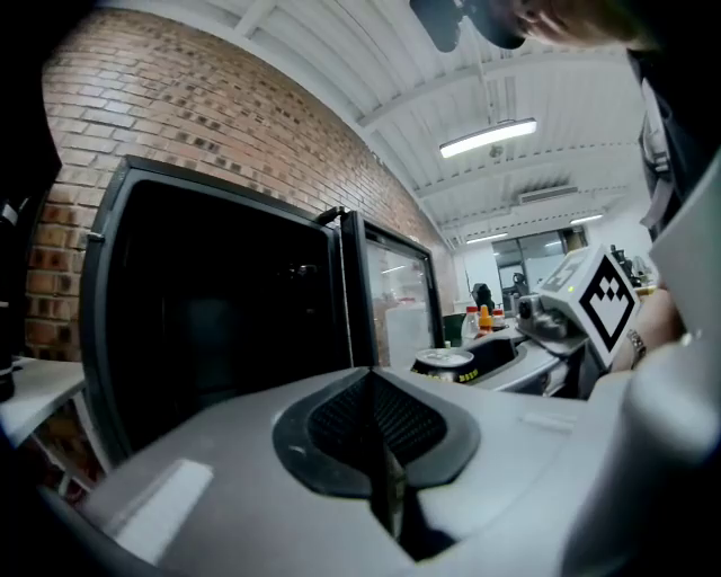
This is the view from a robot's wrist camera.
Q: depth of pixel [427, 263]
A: ~0.56 m
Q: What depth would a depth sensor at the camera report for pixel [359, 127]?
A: ~1.38 m
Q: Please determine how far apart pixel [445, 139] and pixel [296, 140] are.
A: ~2.07 m
